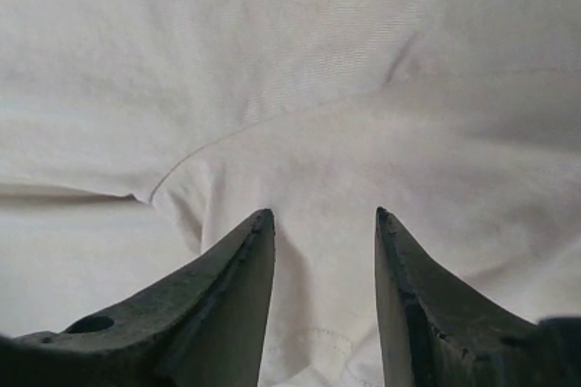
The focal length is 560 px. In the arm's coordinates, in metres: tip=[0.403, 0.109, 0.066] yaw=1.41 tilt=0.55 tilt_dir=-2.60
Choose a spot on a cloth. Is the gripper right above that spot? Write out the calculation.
Cloth: pixel (498, 30)
Where the gripper would land: (381, 147)
Offset right in the picture: about 0.033 m
Offset up in the picture: about 0.044 m
Picture right, in the arm's axes = (cos(yaw), sin(yaw)) = (cos(1.41), sin(1.41)) = (0.160, 0.987)
Picture up, in the arm's axes = (-sin(yaw), cos(yaw)) = (-0.987, 0.160)
Move = offset right * picture right + offset up * picture up = 0.033 * (0.160, 0.987) + 0.044 * (-0.987, 0.160) = (-0.038, 0.040) m
New position = tip + move = (0.403, 0.109) + (-0.038, 0.040) = (0.365, 0.149) m
Length of the move = sqrt((-0.038)^2 + 0.040^2) = 0.055 m
Lined up (within 0.02 m)? 0.055 >= 0.02, so no
